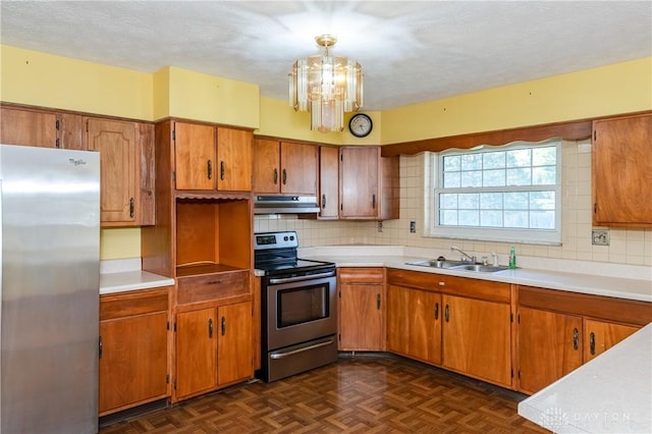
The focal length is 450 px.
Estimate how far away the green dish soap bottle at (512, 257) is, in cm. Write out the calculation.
Edges: (512, 246), (512, 268)
Physical size ≈ 18.9 cm
Size in the image = 268 - 246 = 22 px
Distance = focal length * physical size / size in the image = 450 * 18.9 / 22 = 386.6 cm
